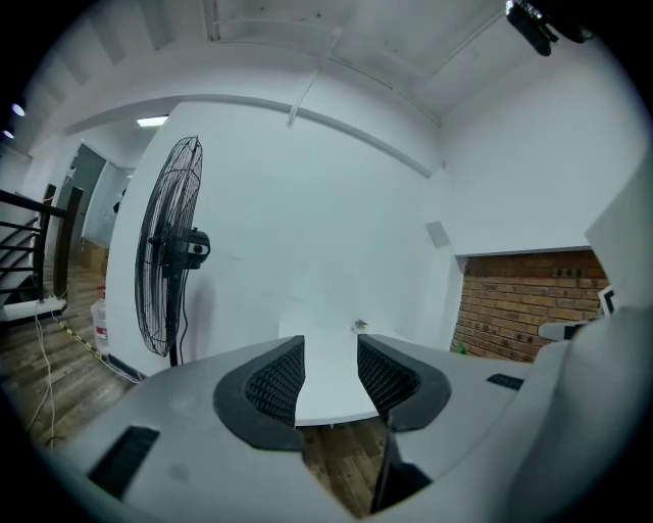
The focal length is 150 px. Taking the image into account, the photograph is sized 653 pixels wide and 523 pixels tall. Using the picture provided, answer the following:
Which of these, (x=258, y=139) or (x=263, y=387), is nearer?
(x=263, y=387)

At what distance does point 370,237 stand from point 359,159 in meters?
0.580

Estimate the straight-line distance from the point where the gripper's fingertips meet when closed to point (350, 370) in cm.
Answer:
52.0

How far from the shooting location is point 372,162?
101.7 centimetres

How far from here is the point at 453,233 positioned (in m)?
1.026

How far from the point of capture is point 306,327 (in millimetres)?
831

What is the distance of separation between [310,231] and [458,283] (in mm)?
1217

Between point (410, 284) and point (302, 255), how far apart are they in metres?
0.817

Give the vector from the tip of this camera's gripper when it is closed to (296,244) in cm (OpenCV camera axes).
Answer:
(-19.0, -14.6, 73.7)

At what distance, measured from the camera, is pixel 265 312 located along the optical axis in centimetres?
78.4

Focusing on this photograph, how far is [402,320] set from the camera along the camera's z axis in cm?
104.0

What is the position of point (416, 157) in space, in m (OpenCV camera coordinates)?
(0.752, -0.886, 1.067)

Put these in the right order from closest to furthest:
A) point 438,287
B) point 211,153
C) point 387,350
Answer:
1. point 387,350
2. point 211,153
3. point 438,287

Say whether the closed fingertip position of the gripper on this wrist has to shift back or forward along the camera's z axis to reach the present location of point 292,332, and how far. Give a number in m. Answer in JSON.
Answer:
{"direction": "forward", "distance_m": 0.607}

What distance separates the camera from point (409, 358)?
6.7 cm

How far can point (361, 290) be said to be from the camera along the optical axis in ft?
3.120

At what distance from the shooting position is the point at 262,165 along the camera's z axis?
0.799 metres

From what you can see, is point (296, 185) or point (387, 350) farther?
point (296, 185)

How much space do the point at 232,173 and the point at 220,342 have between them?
3.213 ft

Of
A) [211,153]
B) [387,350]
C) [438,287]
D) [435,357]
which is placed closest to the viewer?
[435,357]

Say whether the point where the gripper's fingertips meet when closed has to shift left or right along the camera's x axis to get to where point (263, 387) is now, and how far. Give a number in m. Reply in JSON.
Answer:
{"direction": "left", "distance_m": 0.042}

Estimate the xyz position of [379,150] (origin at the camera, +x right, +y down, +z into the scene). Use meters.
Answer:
(0.399, -0.881, 1.041)

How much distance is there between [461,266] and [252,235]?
1542 millimetres

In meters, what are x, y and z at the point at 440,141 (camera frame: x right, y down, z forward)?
(1.214, -1.308, 1.203)

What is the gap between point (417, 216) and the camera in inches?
43.99

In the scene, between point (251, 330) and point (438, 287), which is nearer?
point (251, 330)

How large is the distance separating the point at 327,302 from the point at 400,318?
0.585 metres
